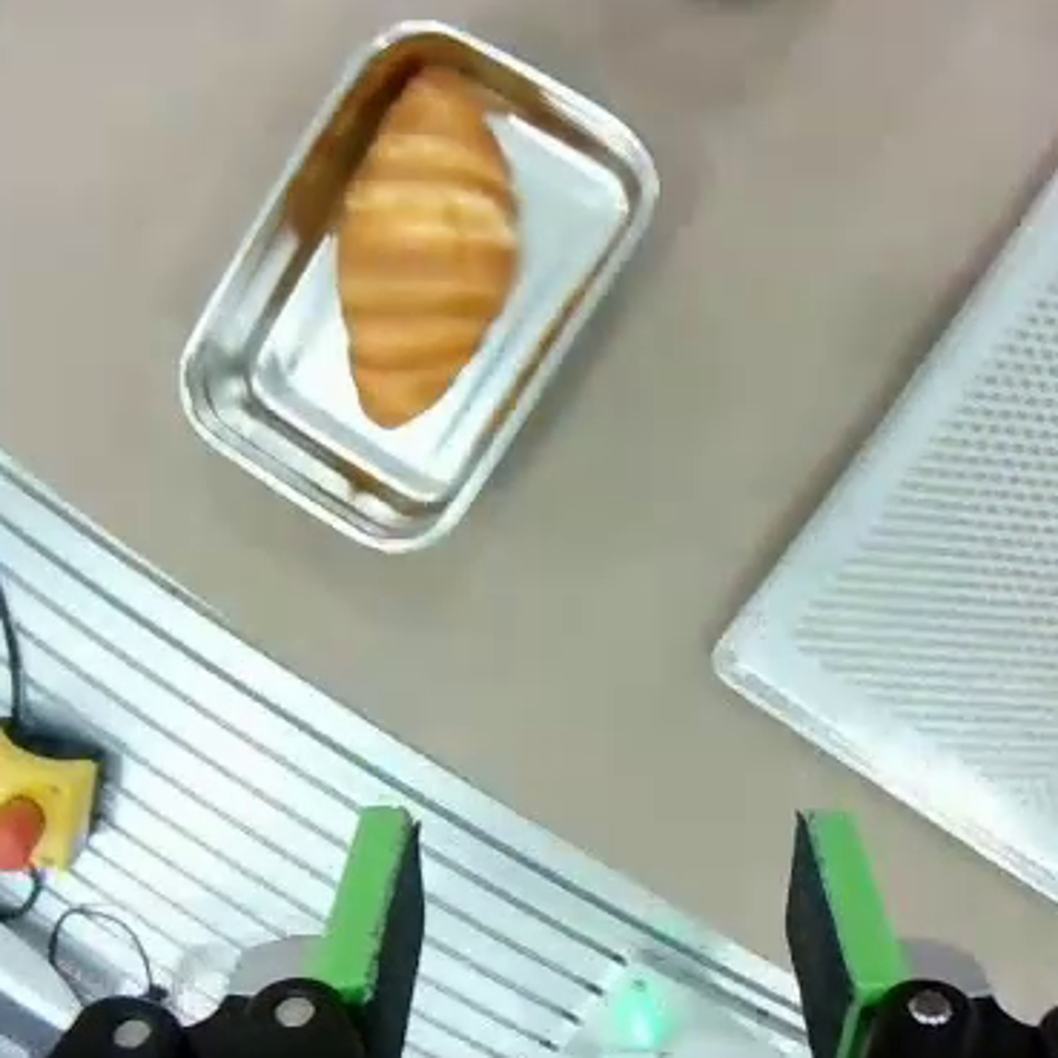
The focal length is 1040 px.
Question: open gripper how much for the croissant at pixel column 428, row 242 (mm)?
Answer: Probably around 71 mm.

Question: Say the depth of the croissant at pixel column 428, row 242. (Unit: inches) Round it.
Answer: The croissant at pixel column 428, row 242 sits about 15 in away.

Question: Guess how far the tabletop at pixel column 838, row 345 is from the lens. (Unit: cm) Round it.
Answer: It's about 42 cm away.

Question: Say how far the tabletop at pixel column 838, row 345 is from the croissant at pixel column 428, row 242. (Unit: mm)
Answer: Best guess: 174 mm.

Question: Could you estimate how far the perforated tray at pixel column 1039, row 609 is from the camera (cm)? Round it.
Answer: 45 cm or so.

